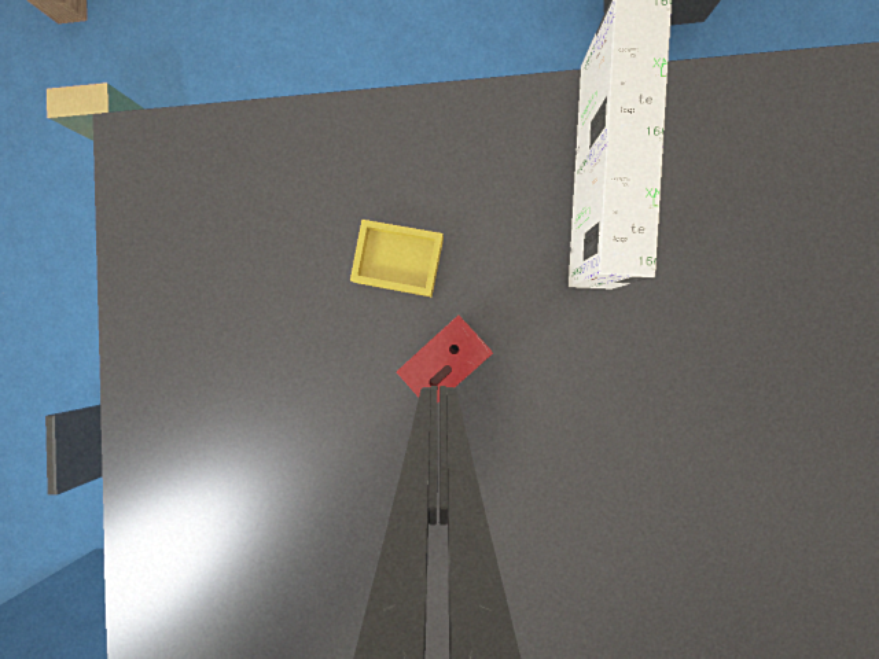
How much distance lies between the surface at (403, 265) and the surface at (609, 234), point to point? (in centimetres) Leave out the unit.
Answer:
16.1
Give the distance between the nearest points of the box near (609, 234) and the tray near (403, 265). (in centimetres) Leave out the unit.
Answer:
11.0
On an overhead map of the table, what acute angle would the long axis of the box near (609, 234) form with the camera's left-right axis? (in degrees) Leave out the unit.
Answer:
87
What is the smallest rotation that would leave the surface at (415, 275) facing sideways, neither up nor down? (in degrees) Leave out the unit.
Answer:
90
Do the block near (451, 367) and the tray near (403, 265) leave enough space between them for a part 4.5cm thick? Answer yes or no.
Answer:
No.
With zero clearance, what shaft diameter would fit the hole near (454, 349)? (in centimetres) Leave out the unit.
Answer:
0.8
